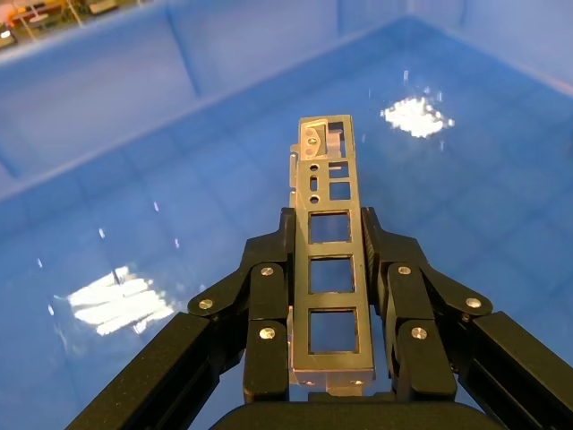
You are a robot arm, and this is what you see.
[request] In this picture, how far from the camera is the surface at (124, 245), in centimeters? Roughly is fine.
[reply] ~24 centimeters
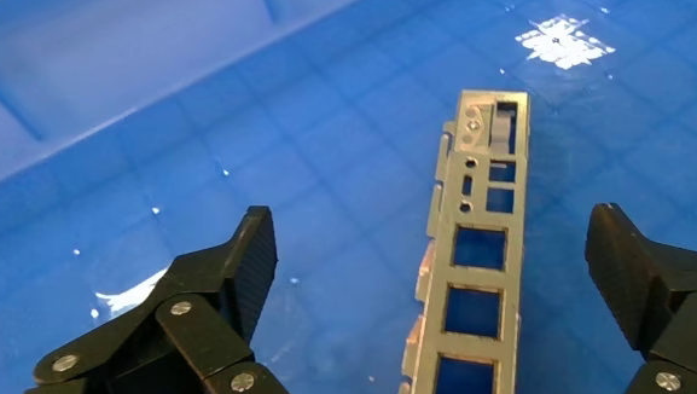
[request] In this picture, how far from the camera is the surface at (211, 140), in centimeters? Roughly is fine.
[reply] ~27 centimeters
